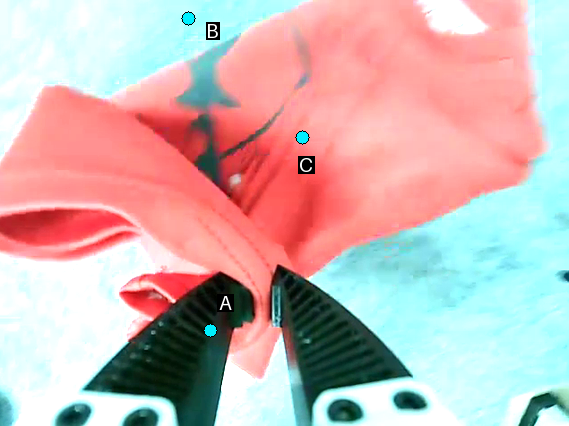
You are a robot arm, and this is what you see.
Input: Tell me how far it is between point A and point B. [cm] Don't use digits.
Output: sixteen centimetres
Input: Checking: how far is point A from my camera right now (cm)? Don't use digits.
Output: ten centimetres
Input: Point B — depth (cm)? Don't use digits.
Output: twenty centimetres
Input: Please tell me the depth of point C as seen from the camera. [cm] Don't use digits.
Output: twenty centimetres
